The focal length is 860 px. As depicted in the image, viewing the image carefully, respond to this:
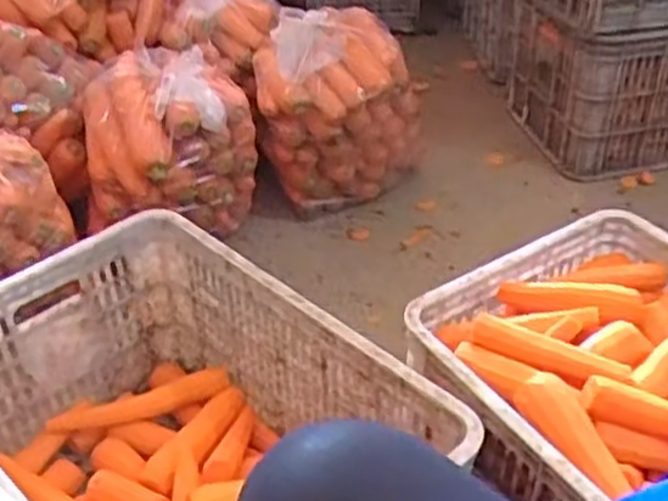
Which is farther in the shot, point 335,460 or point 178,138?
point 178,138

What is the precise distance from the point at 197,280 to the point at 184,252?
40 millimetres

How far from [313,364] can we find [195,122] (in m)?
0.522

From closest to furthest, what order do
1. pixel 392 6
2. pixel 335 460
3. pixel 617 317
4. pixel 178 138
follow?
1. pixel 335 460
2. pixel 617 317
3. pixel 178 138
4. pixel 392 6

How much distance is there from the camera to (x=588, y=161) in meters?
1.589

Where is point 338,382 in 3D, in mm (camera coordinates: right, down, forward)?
(5, 140, 908)

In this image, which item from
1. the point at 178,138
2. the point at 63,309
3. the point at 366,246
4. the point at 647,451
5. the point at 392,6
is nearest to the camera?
the point at 647,451

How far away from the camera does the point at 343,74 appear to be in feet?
4.649

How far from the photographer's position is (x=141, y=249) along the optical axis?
3.541 ft

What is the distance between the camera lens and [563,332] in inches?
33.69

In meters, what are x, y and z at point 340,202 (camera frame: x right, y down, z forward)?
(0.011, -0.085, 1.517)

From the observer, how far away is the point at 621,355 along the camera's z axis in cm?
88.0

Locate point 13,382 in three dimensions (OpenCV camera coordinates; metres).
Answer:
(-0.381, 0.157, 1.020)

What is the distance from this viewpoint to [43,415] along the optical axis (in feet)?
3.480

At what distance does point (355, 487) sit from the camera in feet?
1.495

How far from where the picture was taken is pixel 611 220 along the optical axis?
1010 millimetres

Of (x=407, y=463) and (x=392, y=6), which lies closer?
(x=407, y=463)

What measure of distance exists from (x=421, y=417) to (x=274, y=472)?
1.199ft

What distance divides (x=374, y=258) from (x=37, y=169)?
55.1 cm

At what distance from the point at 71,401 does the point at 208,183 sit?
17.14 inches

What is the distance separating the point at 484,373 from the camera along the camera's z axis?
839 mm

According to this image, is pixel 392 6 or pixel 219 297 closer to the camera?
pixel 219 297

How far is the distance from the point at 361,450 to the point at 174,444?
1.772 ft
